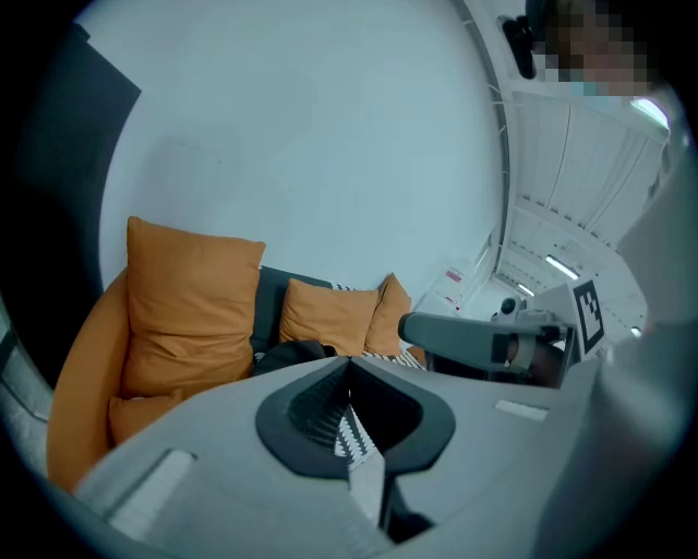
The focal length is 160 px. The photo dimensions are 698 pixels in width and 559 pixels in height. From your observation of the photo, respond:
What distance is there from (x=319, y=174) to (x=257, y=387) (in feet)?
2.077

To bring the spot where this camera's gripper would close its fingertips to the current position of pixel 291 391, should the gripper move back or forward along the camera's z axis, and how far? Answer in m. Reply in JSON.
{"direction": "back", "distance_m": 0.046}

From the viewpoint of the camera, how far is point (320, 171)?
1.728 feet

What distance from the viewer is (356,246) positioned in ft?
2.622

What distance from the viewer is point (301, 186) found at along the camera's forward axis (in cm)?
52.0

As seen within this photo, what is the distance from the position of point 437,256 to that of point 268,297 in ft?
4.564

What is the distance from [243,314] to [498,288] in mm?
6451

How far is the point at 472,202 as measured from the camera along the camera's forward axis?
1315 mm

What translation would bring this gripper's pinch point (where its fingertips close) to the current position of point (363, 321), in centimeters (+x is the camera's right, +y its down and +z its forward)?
(6.1, 16.7, 68.7)

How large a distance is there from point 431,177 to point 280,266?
97.3 cm

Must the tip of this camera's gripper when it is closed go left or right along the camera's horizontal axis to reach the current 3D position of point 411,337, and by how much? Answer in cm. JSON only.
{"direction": "right", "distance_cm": 3.8}

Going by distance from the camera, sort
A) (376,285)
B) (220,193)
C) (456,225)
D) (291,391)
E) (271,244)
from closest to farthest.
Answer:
(291,391), (220,193), (271,244), (376,285), (456,225)

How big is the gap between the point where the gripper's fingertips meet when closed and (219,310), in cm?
44.5

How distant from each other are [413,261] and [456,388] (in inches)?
47.74

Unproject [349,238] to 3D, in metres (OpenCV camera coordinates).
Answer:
(-0.001, -0.181, 0.754)

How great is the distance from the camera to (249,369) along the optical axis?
426 mm

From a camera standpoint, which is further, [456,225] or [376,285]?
[456,225]

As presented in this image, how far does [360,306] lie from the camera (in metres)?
0.769

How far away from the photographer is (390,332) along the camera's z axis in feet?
3.367

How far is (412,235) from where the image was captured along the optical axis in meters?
1.016

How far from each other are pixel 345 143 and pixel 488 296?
602.3cm

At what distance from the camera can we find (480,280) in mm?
3984

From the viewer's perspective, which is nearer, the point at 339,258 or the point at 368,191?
the point at 368,191

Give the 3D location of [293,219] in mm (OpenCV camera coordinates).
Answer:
(-205, -211, 569)

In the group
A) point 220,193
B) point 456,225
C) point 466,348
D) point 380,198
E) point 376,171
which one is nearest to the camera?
point 466,348

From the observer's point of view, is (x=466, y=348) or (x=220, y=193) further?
(x=220, y=193)

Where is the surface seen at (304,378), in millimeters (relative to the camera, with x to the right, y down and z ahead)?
(-24, 53, 77)
